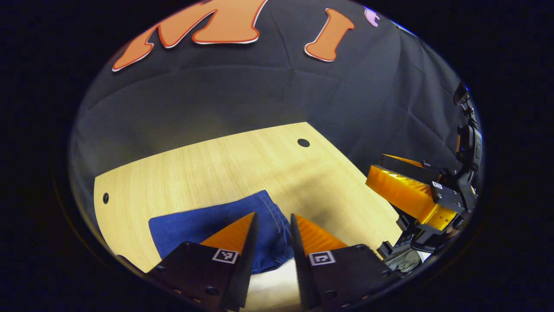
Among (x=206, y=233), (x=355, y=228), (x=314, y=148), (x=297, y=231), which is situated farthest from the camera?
(x=314, y=148)

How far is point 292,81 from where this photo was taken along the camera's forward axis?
0.409 m

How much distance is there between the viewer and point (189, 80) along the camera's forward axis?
9.39 inches

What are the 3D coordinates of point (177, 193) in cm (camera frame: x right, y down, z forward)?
(-27.3, 10.7, 29.7)

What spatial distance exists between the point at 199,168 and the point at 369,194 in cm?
62.3

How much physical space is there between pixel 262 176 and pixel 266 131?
0.253m

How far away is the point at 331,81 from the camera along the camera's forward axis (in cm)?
48.5

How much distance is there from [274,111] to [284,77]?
162mm

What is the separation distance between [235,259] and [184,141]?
0.461 m

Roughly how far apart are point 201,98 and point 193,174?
0.253 m

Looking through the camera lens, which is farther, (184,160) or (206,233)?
(184,160)

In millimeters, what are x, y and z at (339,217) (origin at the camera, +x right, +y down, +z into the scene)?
(189, 202, 353)

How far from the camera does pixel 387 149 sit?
1.955ft

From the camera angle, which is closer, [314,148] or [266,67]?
[266,67]

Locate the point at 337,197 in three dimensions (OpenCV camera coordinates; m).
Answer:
(0.201, 0.144, 0.409)

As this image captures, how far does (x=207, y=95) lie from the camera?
30.8 centimetres

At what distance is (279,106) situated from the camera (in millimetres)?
498

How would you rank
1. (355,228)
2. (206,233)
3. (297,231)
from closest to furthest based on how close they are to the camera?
(297,231)
(206,233)
(355,228)

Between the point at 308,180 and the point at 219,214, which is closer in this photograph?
the point at 219,214

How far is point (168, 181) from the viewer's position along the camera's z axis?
302 millimetres

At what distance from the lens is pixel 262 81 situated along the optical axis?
0.358 meters

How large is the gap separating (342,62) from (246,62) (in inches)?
16.27

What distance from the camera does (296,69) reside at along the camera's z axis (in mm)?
367
